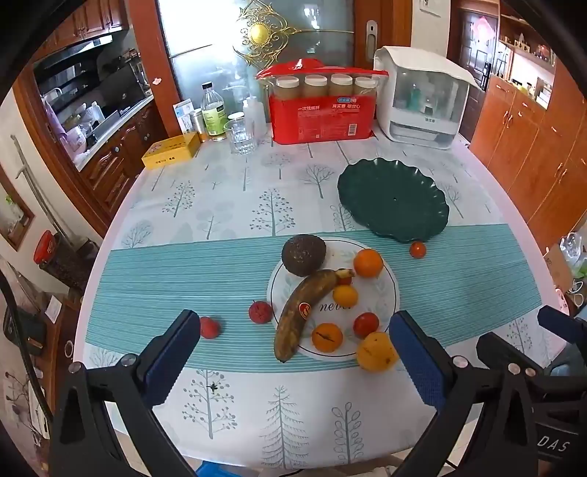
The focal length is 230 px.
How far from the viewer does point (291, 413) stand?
235 millimetres

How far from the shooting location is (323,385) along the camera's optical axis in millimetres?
254

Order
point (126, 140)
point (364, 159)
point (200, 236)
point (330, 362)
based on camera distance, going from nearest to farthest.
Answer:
point (330, 362)
point (200, 236)
point (364, 159)
point (126, 140)

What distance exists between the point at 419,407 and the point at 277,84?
670 millimetres

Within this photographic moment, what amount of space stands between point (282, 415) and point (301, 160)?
52.5 centimetres

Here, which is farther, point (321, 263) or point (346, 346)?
point (321, 263)

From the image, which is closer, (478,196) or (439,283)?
(439,283)

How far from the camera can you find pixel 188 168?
1.840 feet

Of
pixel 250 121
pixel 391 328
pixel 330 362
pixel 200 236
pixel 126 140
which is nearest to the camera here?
pixel 391 328

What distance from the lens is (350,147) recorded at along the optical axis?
21.90 inches

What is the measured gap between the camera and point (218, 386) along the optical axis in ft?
0.847

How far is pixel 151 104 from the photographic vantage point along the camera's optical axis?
58.60 inches

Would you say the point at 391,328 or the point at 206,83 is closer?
the point at 391,328

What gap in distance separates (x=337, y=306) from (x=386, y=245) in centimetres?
14.3

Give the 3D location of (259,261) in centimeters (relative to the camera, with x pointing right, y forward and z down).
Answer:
(-5.4, 37.2, 2.1)

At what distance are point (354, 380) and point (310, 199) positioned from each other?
339 mm

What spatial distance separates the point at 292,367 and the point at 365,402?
112 mm

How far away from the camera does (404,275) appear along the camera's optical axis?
0.336 m

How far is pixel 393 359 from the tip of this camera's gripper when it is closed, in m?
0.189

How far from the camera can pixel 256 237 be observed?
40.0cm

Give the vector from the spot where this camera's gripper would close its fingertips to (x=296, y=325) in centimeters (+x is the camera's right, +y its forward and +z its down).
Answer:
(0.5, 14.6, 6.3)

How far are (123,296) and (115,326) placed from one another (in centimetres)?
6.3

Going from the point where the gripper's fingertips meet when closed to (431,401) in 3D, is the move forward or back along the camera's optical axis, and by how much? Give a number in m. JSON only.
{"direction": "back", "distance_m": 0.072}

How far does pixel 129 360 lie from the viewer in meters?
0.063

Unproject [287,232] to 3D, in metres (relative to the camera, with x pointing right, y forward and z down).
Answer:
(-0.008, 0.402, -0.028)

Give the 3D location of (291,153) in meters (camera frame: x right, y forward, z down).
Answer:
(-0.002, 0.550, -0.245)

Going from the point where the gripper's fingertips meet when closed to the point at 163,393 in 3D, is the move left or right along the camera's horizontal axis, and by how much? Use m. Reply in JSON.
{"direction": "left", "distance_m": 0.051}
